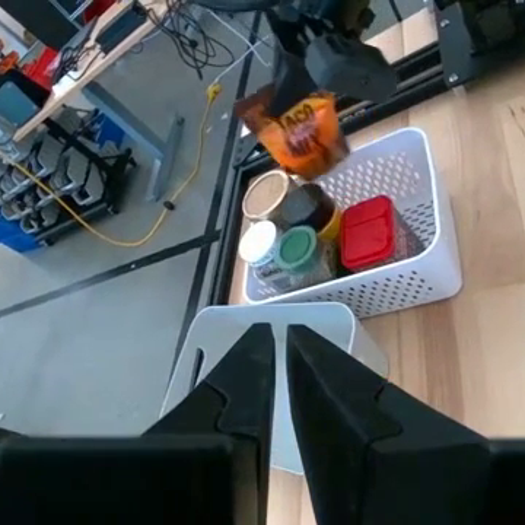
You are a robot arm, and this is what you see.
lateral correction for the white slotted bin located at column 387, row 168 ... right
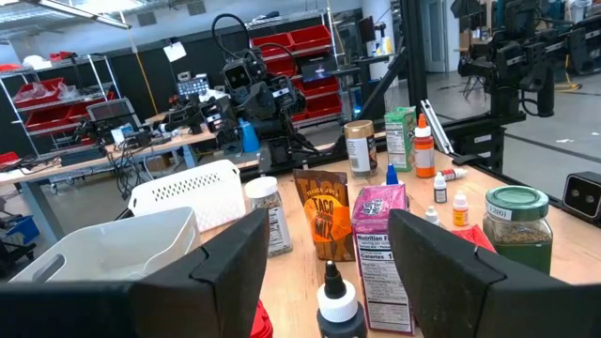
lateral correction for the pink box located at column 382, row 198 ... right
